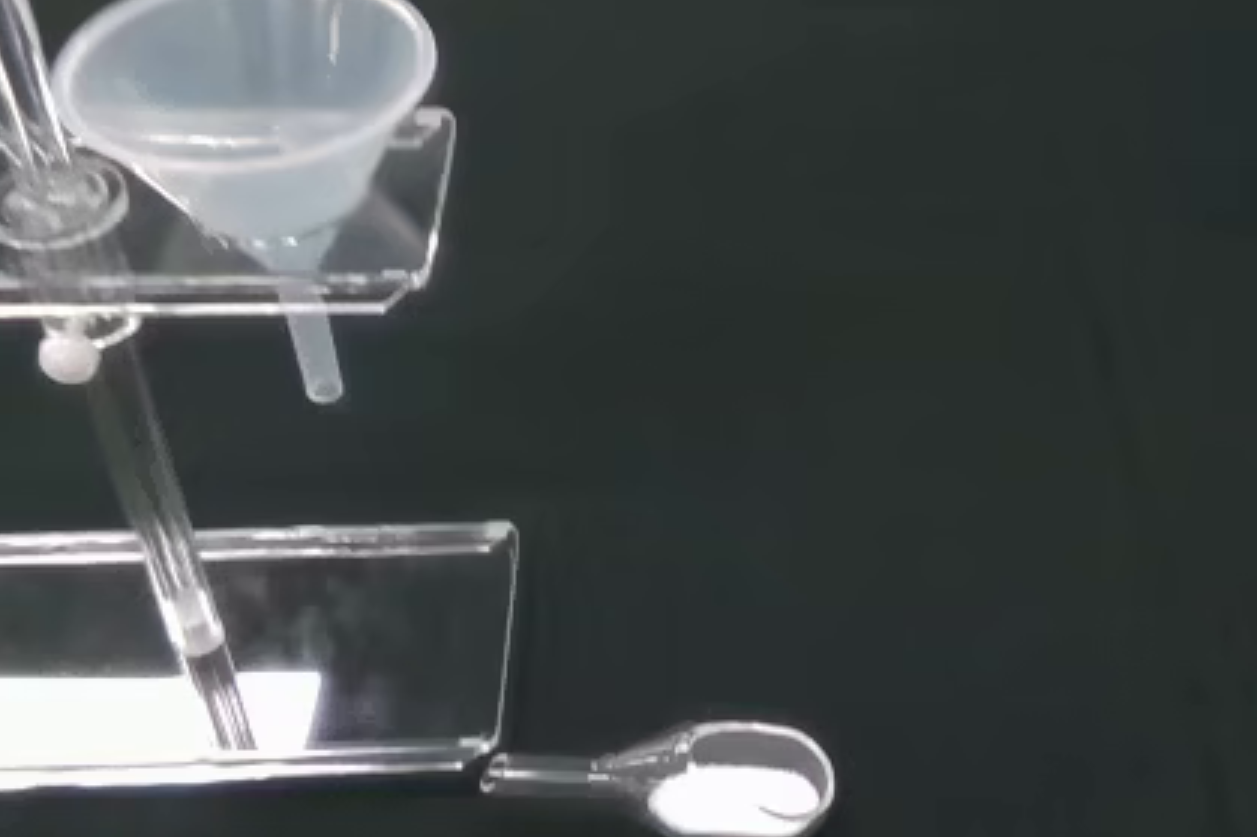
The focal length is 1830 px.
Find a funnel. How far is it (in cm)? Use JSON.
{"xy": [247, 97], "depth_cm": 47.9}
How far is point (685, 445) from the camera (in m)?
0.678
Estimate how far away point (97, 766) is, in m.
0.566
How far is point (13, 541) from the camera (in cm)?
63.4
